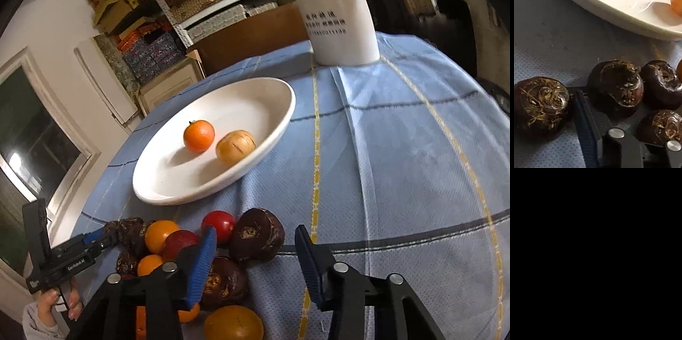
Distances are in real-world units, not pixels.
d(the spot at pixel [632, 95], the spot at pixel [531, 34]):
97 mm
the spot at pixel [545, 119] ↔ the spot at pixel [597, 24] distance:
120 mm
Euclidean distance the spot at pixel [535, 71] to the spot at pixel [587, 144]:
76 mm
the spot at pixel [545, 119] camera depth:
101 mm
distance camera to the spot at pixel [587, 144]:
89 mm
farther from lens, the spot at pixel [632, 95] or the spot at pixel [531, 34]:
the spot at pixel [531, 34]
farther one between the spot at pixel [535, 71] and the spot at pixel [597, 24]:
the spot at pixel [597, 24]
